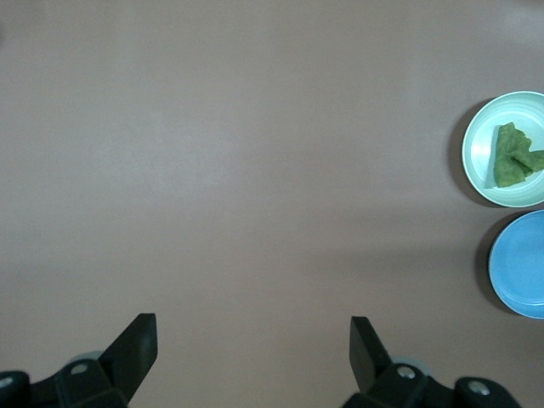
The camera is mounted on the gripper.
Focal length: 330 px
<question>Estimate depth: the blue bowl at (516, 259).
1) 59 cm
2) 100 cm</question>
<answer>1)</answer>
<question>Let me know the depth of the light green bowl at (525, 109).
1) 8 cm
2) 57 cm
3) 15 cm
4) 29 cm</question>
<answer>2)</answer>
